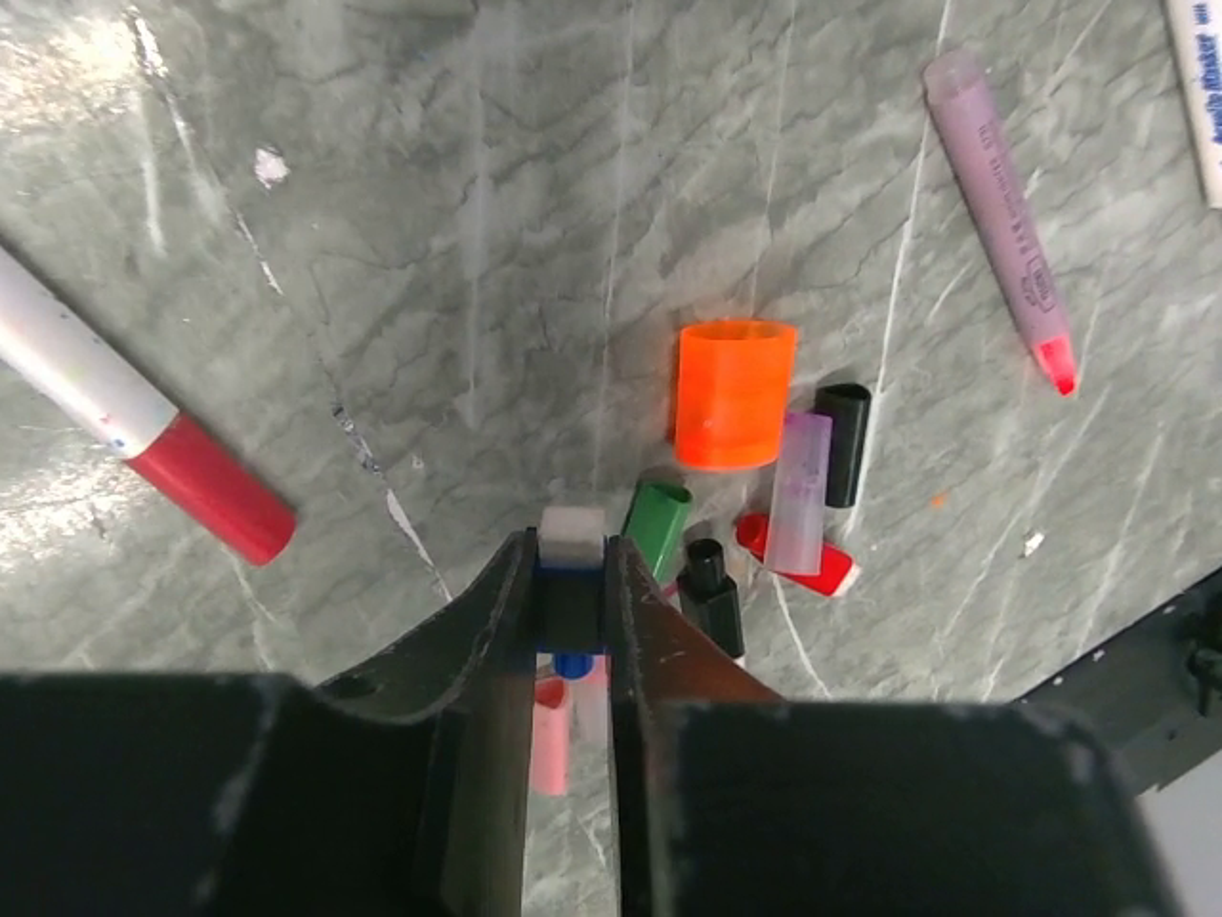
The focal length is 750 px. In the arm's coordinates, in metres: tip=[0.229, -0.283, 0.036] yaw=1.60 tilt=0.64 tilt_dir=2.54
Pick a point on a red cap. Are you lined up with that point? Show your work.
Red cap: pixel (188, 467)
Where the gripper would land if lowered straight down: (540, 503)
Gap right in the picture ≈ -0.067 m
Gap up in the picture ≈ 0.022 m
Picture right, in the arm's axes = (cos(yaw), sin(yaw)) = (cos(1.60), sin(1.60)) = (-0.029, 1.000)
Picture up, in the arm's axes = (-sin(yaw), cos(yaw)) = (-1.000, -0.029)
Move = gap right × picture right + gap up × picture up = -0.067 × (-0.029, 1.000) + 0.022 × (-1.000, -0.029) = (-0.020, -0.068) m
Goal = tip + move = (0.229, -0.283) + (-0.020, -0.068) = (0.209, -0.351) m
Distance to move = √((-0.020)² + (-0.068)²) = 0.071 m
Lined up (within 0.02 m)? 0.071 ≥ 0.02, so no
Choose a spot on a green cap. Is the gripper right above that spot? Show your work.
Green cap: pixel (659, 507)
Where the gripper would land if lowered straight down: (540, 503)
Gap right in the picture ≈ 0.026 m
Gap up in the picture ≈ -0.002 m
Picture right, in the arm's axes = (cos(yaw), sin(yaw)) = (cos(1.60), sin(1.60)) = (-0.029, 1.000)
Picture up, in the arm's axes = (-sin(yaw), cos(yaw)) = (-1.000, -0.029)
Move = gap right × picture right + gap up × picture up = 0.026 × (-0.029, 1.000) + (-0.002) × (-1.000, -0.029) = (0.001, 0.026) m
Goal = tip + move = (0.229, -0.283) + (0.001, 0.026) = (0.230, -0.257) m
Distance to move = √(0.001² + 0.026²) = 0.026 m
Lined up (within 0.02 m)? 0.026 ≥ 0.02, so no
